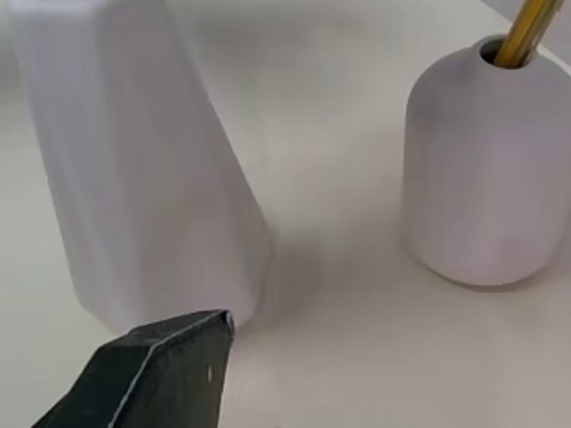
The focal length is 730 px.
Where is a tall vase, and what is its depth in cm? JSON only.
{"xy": [165, 235], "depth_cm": 25.0}
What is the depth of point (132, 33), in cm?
20.9
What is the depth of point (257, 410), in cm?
27.6
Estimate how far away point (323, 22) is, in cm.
44.8
